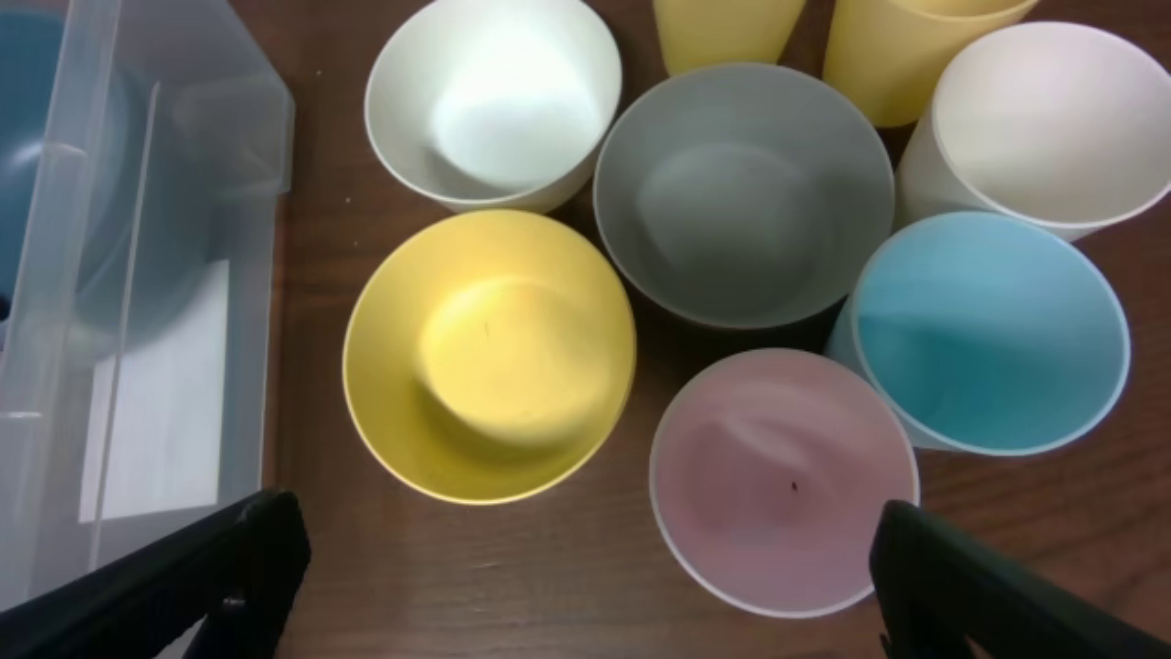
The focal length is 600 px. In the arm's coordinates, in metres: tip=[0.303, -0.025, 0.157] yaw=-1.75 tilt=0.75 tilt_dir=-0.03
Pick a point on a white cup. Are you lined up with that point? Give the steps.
White cup: pixel (494, 88)
Where the gripper would land if lowered straight down: (633, 527)
Gap right in the image ≈ -0.069 m
Gap up in the image ≈ 0.220 m
Image right, in the arm's axes = (cos(yaw), sin(yaw)) = (cos(-1.75), sin(-1.75)) = (-0.178, -0.984)
Image up, in the arm's axes = (-sin(yaw), cos(yaw)) = (0.984, -0.178)
Move = gap right × image right + gap up × image up = -0.069 × (-0.178, -0.984) + 0.220 × (0.984, -0.178) = (0.229, 0.029) m
Goal = tip + move = (0.303, -0.025) + (0.229, 0.029) = (0.532, 0.004) m
Distance to move = √(0.229² + 0.029²) = 0.231 m
Lined up (within 0.02 m)? 0.231 ≥ 0.02, so no
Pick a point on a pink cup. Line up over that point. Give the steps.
Pink cup: pixel (782, 458)
Where the gripper would land if lowered straight down: (633, 527)
Gap right in the image ≈ 0.063 m
Gap up in the image ≈ 0.028 m
Image right, in the arm's axes = (cos(yaw), sin(yaw)) = (cos(-1.75), sin(-1.75)) = (-0.178, -0.984)
Image up, in the arm's axes = (-sin(yaw), cos(yaw)) = (0.984, -0.178)
Move = gap right × image right + gap up × image up = 0.063 × (-0.178, -0.984) + 0.028 × (0.984, -0.178) = (0.016, -0.067) m
Goal = tip + move = (0.303, -0.025) + (0.016, -0.067) = (0.319, -0.092) m
Distance to move = √(0.016² + (-0.067)²) = 0.069 m
Lined up to begin with (within 0.02 m)? 0.069 ≥ 0.02, so no
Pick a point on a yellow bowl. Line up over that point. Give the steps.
Yellow bowl: pixel (489, 356)
Where the gripper would land if lowered straight down: (633, 527)
Gap right in the image ≈ -0.065 m
Gap up in the image ≈ 0.075 m
Image right, in the arm's axes = (cos(yaw), sin(yaw)) = (cos(-1.75), sin(-1.75)) = (-0.178, -0.984)
Image up, in the arm's axes = (-sin(yaw), cos(yaw)) = (0.984, -0.178)
Move = gap right × image right + gap up × image up = -0.065 × (-0.178, -0.984) + 0.075 × (0.984, -0.178) = (0.085, 0.051) m
Goal = tip + move = (0.303, -0.025) + (0.085, 0.051) = (0.388, 0.026) m
Distance to move = √(0.085² + 0.051²) = 0.099 m
Lined up to begin with (within 0.02 m)? 0.099 ≥ 0.02, so no
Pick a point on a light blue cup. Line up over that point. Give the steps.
Light blue cup: pixel (981, 335)
Where the gripper would land if lowered straight down: (633, 527)
Gap right in the image ≈ 0.139 m
Gap up in the image ≈ 0.073 m
Image right, in the arm's axes = (cos(yaw), sin(yaw)) = (cos(-1.75), sin(-1.75)) = (-0.178, -0.984)
Image up, in the arm's axes = (-sin(yaw), cos(yaw)) = (0.984, -0.178)
Move = gap right × image right + gap up × image up = 0.139 × (-0.178, -0.984) + 0.073 × (0.984, -0.178) = (0.047, -0.150) m
Goal = tip + move = (0.303, -0.025) + (0.047, -0.150) = (0.350, -0.175) m
Distance to move = √(0.047² + (-0.150)²) = 0.157 m
Lined up to begin with (within 0.02 m)? 0.157 ≥ 0.02, so no
